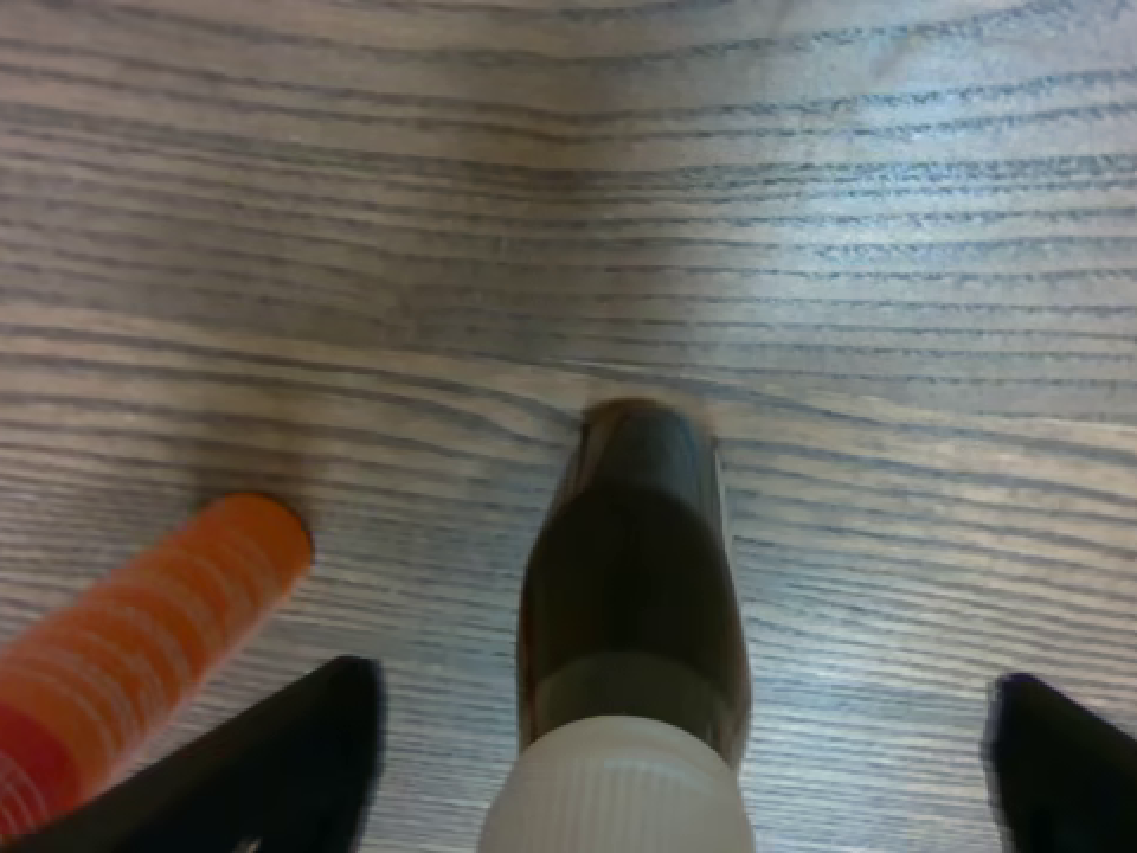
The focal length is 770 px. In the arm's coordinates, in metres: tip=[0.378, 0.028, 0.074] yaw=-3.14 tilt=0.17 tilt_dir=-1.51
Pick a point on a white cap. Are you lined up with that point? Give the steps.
White cap: pixel (619, 797)
Spot straight below the gripper: (676, 700)
Offset right in the image: about -0.005 m
Offset up in the image: about 0.006 m, ignoring height (the point only appears below the landing spot because of the viewpoint)
Image right, in the arm's axes = (cos(yaw), sin(yaw)) = (cos(-3.14), sin(-3.14)) = (-1.000, -0.002)
Image up, in the arm's axes = (-sin(yaw), cos(yaw)) = (0.002, -1.000)
Move = offset right * image right + offset up * image up = -0.005 * (-1.000, -0.002) + 0.006 * (0.002, -1.000) = (0.005, -0.006) m
Target = tip + move = (0.378, 0.028) + (0.005, -0.006) = (0.383, 0.022) m
Length of the move = sqrt(0.005^2 + (-0.006)^2) = 0.008 m
Lined up (within 0.02 m)? 0.008 < 0.02, so yes
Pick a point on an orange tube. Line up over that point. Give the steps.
Orange tube: pixel (100, 676)
Spot straight below the gripper: (676, 700)
Offset right in the image: about -0.092 m
Offset up in the image: about -0.014 m, ignoring height (the point only appears above the landing spot because of the viewpoint)
Image right, in the arm's axes = (cos(yaw), sin(yaw)) = (cos(-3.14), sin(-3.14)) = (-1.000, -0.002)
Image up, in the arm's axes = (-sin(yaw), cos(yaw)) = (0.002, -1.000)
Move = offset right * image right + offset up * image up = -0.092 * (-1.000, -0.002) + (-0.014) * (0.002, -1.000) = (0.092, 0.014) m
Target = tip + move = (0.378, 0.028) + (0.092, 0.014) = (0.470, 0.042) m
Length of the move = sqrt(0.092^2 + 0.014^2) = 0.093 m
Lined up before the move (within 0.02 m)? 0.093 >= 0.02, so no
